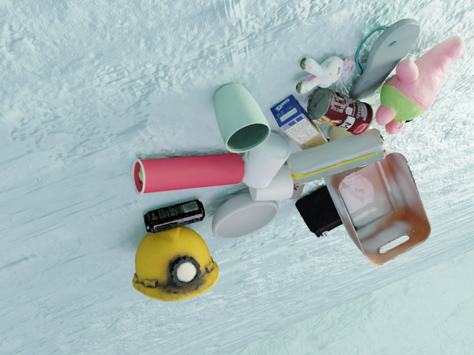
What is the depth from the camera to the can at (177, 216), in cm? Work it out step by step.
Edges: (145, 224), (204, 208)
Actual size across the view: about 14.3 cm
Size in the image = sqrt((204 - 145)^2 + (224 - 208)^2) = 61 px
Focal length: about 510 px
Depth = focal length * actual size / size in the image = 510 * 14.3 / 61 = 119.6 cm
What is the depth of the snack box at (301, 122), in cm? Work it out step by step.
Edges: (278, 102), (315, 146)
Actual size across the view: about 12.1 cm
Size in the image = sqrt((315 - 278)^2 + (146 - 102)^2) = 57 px
Depth = focal length * actual size / size in the image = 510 * 12.1 / 57 = 108.3 cm
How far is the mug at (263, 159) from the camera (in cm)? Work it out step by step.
Edges: (281, 136), (245, 185)
Actual size across the view: about 13.0 cm
Size in the image = sqrt((281 - 245)^2 + (185 - 136)^2) = 61 px
Depth = focal length * actual size / size in the image = 510 * 13.0 / 61 = 108.7 cm
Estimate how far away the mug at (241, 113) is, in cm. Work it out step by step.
Edges: (225, 84), (251, 149)
Actual size across the view: about 12.6 cm
Size in the image = sqrt((251 - 225)^2 + (149 - 84)^2) = 70 px
Depth = focal length * actual size / size in the image = 510 * 12.6 / 70 = 91.8 cm
